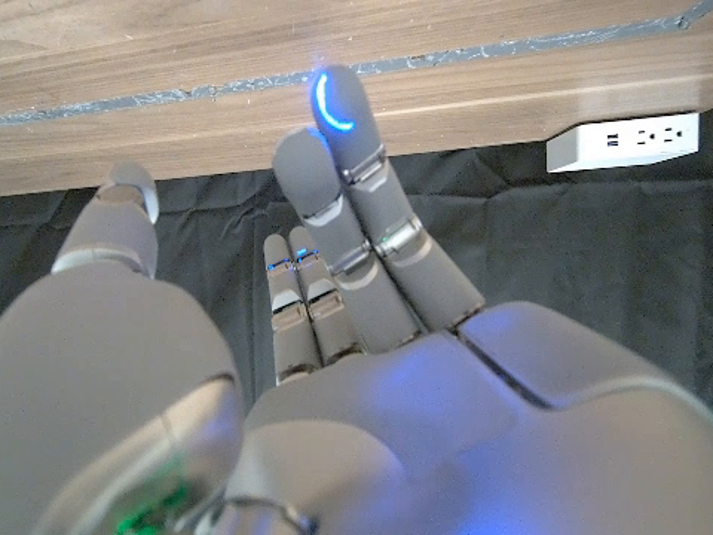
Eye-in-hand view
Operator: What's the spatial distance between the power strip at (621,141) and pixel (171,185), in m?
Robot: 0.67
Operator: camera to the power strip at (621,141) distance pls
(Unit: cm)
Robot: 49
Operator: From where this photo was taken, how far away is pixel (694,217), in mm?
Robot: 601
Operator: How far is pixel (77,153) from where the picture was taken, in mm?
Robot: 371
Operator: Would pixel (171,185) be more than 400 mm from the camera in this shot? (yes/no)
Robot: Yes.
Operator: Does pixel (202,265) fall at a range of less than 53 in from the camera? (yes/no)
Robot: Yes.
